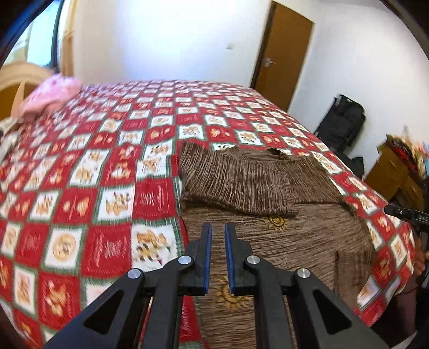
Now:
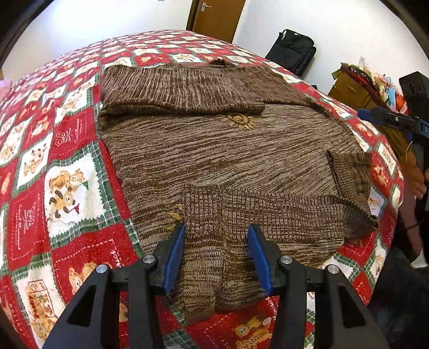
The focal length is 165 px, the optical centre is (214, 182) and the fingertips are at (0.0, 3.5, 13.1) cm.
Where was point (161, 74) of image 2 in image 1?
[228, 164]
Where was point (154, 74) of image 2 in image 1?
[222, 162]
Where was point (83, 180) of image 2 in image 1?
[166, 244]
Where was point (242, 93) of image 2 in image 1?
[285, 195]
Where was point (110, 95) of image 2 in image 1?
[189, 182]
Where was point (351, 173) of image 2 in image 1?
[352, 270]
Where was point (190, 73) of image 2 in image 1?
[250, 167]
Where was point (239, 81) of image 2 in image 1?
[287, 179]
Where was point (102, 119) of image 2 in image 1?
[183, 203]
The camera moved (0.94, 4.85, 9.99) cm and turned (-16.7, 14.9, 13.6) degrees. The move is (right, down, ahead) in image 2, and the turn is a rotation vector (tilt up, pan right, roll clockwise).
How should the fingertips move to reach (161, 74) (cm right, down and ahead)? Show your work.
In image 1: (228, 164)
Lens distortion: too large to triangulate
Depth ≈ 22.4 cm
Right of the camera ≈ -8.9 cm
Down from the camera ≈ -18.1 cm
From the fingertips = (right, down, depth) - fingertips = (-8.9, -18.1, 22.4) - (0.0, 3.5, 13.1) = (-8.9, -21.6, 9.3) cm
Would closing now pinch that exact spot? no
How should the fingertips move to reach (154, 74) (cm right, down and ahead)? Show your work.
In image 1: (222, 162)
Lens distortion: too large to triangulate
Depth ≈ 22.0 cm
Right of the camera ≈ -10.2 cm
Down from the camera ≈ -18.2 cm
From the fingertips = (right, down, depth) - fingertips = (-10.2, -18.2, 22.0) - (0.0, 3.5, 13.1) = (-10.2, -21.7, 8.9) cm
Would closing now pinch that exact spot? no
